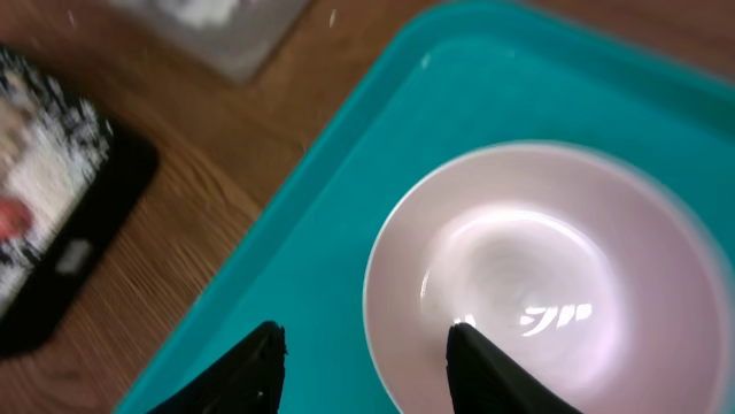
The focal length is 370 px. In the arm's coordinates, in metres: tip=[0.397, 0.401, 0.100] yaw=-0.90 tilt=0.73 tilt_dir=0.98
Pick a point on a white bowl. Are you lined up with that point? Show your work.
White bowl: at (536, 246)
Going straight down, the gripper lands at: (404, 328)
Gap right in the picture ≈ 0.057 m
Gap up in the picture ≈ 0.035 m
Picture right, in the arm's axes = (cos(yaw), sin(yaw)) = (cos(-0.90), sin(-0.90)) = (0.622, -0.783)
Picture up, in the arm's axes = (-sin(yaw), cos(yaw)) = (0.783, 0.622)
Move = gap right × picture right + gap up × picture up = 0.057 × (0.622, -0.783) + 0.035 × (0.783, 0.622) = (0.063, -0.023) m
Target = tip + move = (0.397, 0.401) + (0.063, -0.023) = (0.460, 0.378) m
Length of the move = √(0.063² + (-0.023)²) = 0.067 m
Lined up (within 0.02 m)? 0.067 ≥ 0.02, so no
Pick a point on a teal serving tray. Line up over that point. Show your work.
Teal serving tray: at (490, 75)
Going straight down, the gripper lands at: (404, 328)
Gap right in the picture ≈ 0.046 m
Gap up in the picture ≈ 0.133 m
Picture right, in the arm's axes = (cos(yaw), sin(yaw)) = (cos(-0.90), sin(-0.90)) = (0.622, -0.783)
Picture up, in the arm's axes = (-sin(yaw), cos(yaw)) = (0.783, 0.622)
Move = gap right × picture right + gap up × picture up = 0.046 × (0.622, -0.783) + 0.133 × (0.783, 0.622) = (0.133, 0.047) m
Target = tip + move = (0.397, 0.401) + (0.133, 0.047) = (0.530, 0.448) m
Length of the move = √(0.133² + 0.047²) = 0.141 m
Lined up to begin with (within 0.02 m)? 0.141 ≥ 0.02, so no
